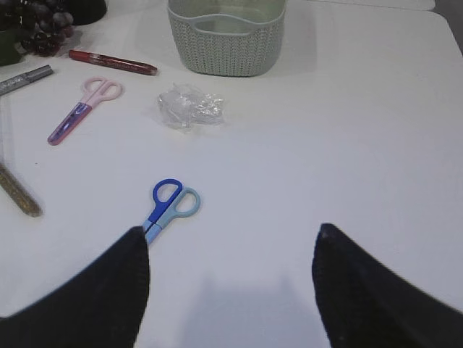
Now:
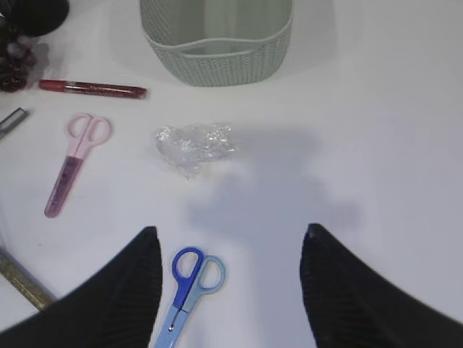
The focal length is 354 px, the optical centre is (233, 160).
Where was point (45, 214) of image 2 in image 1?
[49, 141]
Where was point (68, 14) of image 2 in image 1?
[104, 15]
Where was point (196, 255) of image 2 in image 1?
[176, 186]
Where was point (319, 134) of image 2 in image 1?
[295, 117]
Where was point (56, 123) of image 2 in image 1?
[76, 82]
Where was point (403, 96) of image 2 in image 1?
[365, 101]
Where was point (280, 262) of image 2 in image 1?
[249, 201]
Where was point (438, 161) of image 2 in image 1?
[390, 146]
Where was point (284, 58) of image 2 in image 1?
[273, 65]
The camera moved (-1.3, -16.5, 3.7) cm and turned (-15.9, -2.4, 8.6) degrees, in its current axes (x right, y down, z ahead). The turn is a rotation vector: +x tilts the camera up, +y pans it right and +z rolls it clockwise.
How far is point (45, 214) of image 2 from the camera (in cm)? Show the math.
Match in image 1: (49, 141)
Lens distortion: small
Without the rotation = (49, 141) rotated by (15.9, 2.4, -8.6) degrees = (52, 68)
Disparity in y = 68 − 214 = -146 px
Pixels from centre = 68 − 160 = -92 px
Depth = (focal length × move down − pixels from centre × move ahead) ÷ disparity = (354 × (-16.5) − (-92) × 3.7) ÷ (-146) = (-5841 − (-340.4)) ÷ (-146) = -5500.6 ÷ (-146) = 37.7 cm
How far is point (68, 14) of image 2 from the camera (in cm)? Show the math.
Match in image 1: (104, 15)
Lens distortion: small
Without the rotation = (104, 15) rotated by (15.9, 2.4, -8.6) degrees = (70, -89)
Disparity in y = -89 − 14 = -103 px
Pixels from centre = -89 − 160 = -249 px
Depth = (focal length × move down − pixels from centre × move ahead) ÷ disparity = (354 × (-16.5) − (-249) × 3.7) ÷ (-103) = (-5841 − (-921.3)) ÷ (-103) = -4919.7 ÷ (-103) = 47.8 cm
